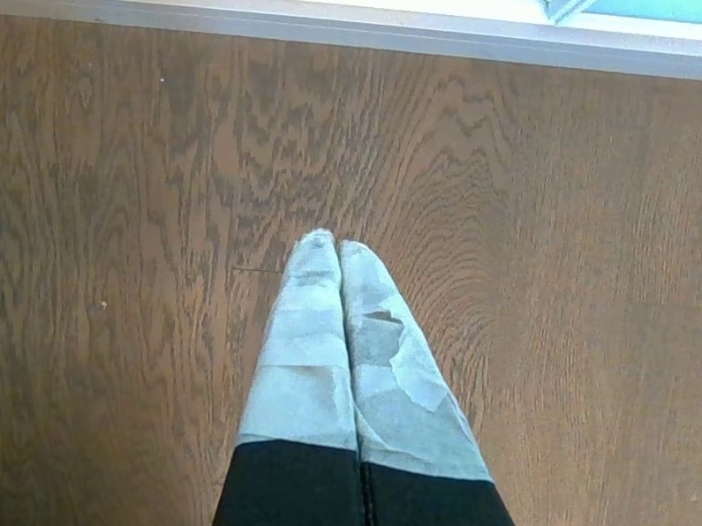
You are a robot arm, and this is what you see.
(1) How far does the spot at pixel (135, 12) lie from the point of view of this shot?
Solution: 518 mm.
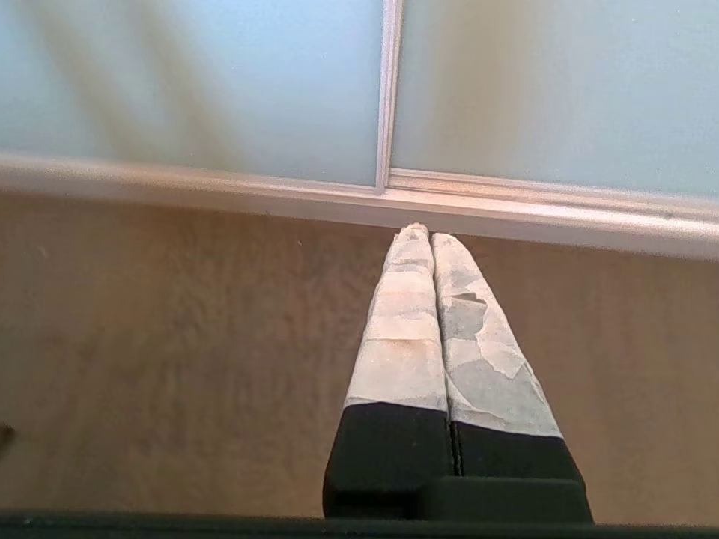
(2) How far does the spot at pixel (184, 190) lie from the point of view of this shot?
Solution: 829 mm.
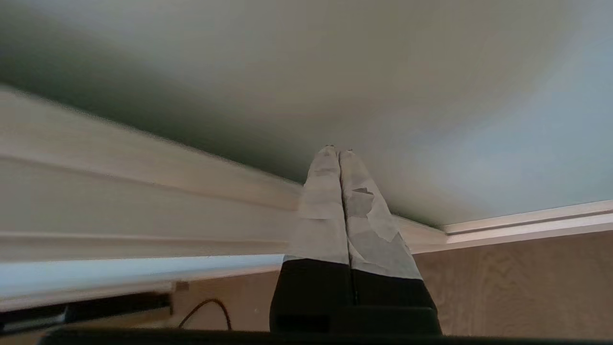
(3) How far does the spot at pixel (246, 289) lie from the point of view of this shot?
Solution: 1054 mm.
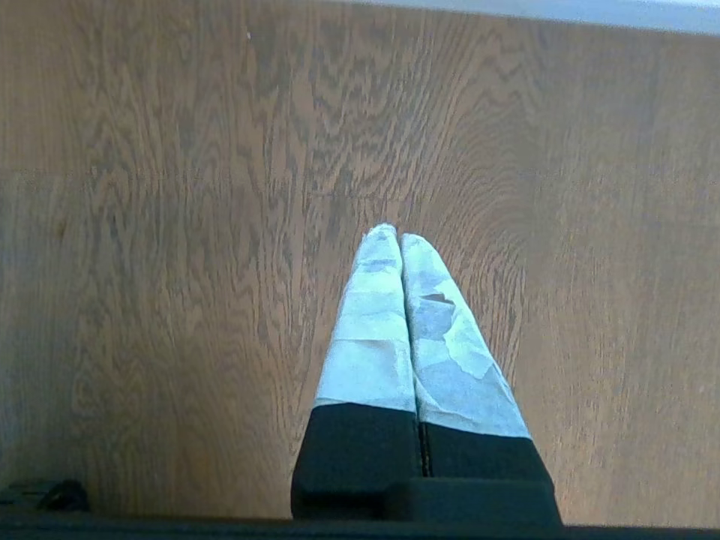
(4) How far does the spot at pixel (284, 204) lie from the point of view of this shot?
Solution: 576 mm.
